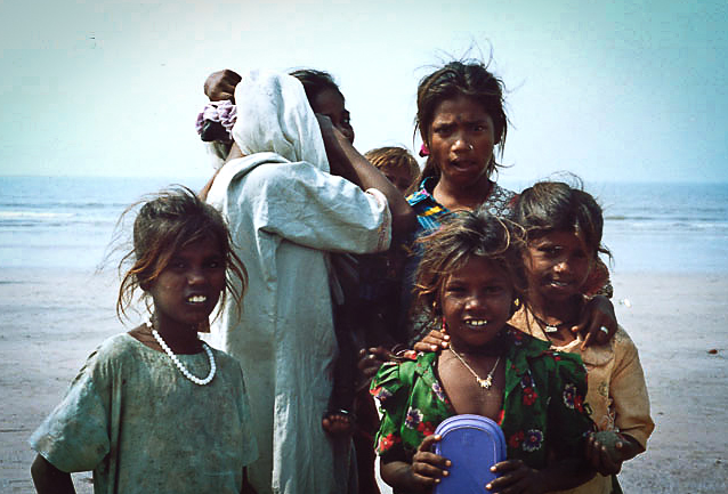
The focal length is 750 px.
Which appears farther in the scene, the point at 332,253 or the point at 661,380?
the point at 661,380

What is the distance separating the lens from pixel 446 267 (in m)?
2.42

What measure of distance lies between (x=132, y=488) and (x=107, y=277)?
12936mm

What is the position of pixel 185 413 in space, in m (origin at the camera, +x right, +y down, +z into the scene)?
(-0.54, 0.50, 2.26)

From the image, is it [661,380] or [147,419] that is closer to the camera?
[147,419]

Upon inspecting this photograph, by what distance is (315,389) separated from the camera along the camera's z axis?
2.66 metres

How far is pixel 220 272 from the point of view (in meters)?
2.40

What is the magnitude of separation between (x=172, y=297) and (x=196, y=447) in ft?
1.51

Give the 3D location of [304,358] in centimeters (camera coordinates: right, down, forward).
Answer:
(-21, 39, 264)

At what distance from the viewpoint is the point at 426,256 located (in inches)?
99.4

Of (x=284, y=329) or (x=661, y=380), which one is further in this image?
(x=661, y=380)

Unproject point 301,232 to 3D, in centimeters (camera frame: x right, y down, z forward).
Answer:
(-22, -5, 261)

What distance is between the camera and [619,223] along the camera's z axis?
30144mm

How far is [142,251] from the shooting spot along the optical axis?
2357mm

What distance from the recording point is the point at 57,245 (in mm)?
19414

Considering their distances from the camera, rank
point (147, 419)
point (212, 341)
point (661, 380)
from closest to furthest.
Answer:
point (147, 419), point (212, 341), point (661, 380)

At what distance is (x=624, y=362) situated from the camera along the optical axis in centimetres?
268

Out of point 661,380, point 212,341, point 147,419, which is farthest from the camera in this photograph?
point 661,380

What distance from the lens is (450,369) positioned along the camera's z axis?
7.94ft

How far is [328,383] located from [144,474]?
2.46 ft

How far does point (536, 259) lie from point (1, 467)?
11.2 ft

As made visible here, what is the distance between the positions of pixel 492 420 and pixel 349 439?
68 cm

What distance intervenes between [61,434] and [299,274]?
94cm
